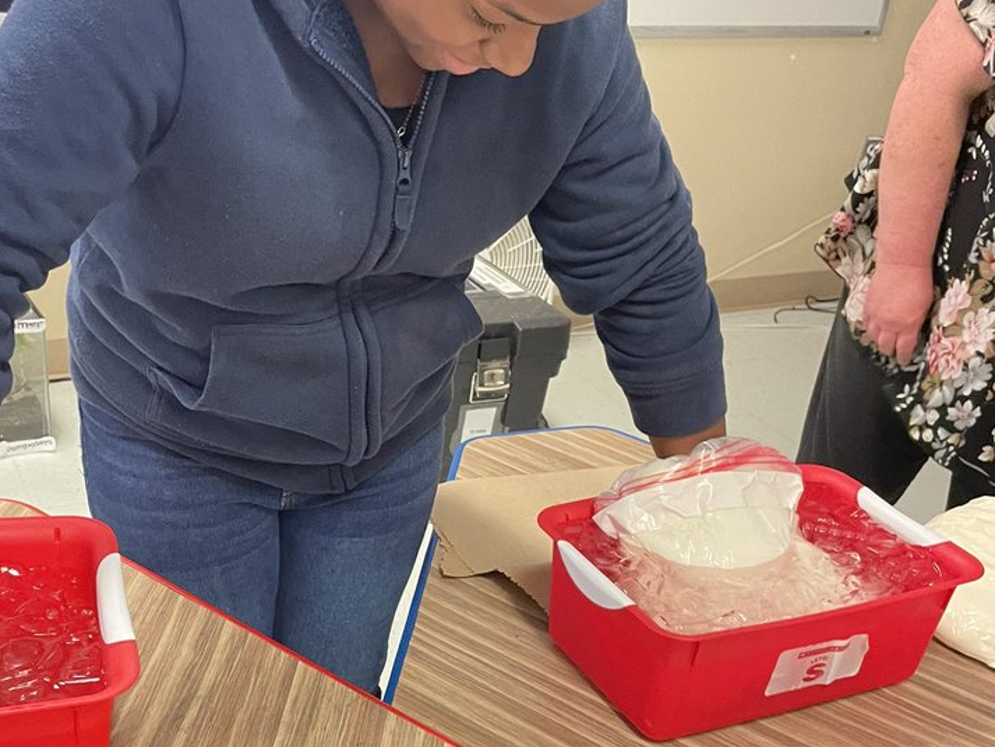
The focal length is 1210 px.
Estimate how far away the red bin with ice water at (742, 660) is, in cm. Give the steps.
Endpoints: (547, 629), (981, 567)
Real size ≈ 35.7 cm
Apparent size = sqrt((981 - 547)^2 + (629 - 567)^2) = 438 px
Depth = focal length * real size / apparent size = 1210 * 35.7 / 438 = 98.6 cm
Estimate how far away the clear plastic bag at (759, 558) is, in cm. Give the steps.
Endpoints: (582, 592), (924, 528)
Real size ≈ 29.1 cm
Apparent size = sqrt((924 - 582)^2 + (592 - 528)^2) = 348 px
Depth = focal length * real size / apparent size = 1210 * 29.1 / 348 = 101.2 cm
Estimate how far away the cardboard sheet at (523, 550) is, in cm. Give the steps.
Endpoints: (440, 485), (609, 485)
Real size ≈ 17.2 cm
Apparent size = 609 - 440 = 169 px
Depth = focal length * real size / apparent size = 1210 * 17.2 / 169 = 123.1 cm
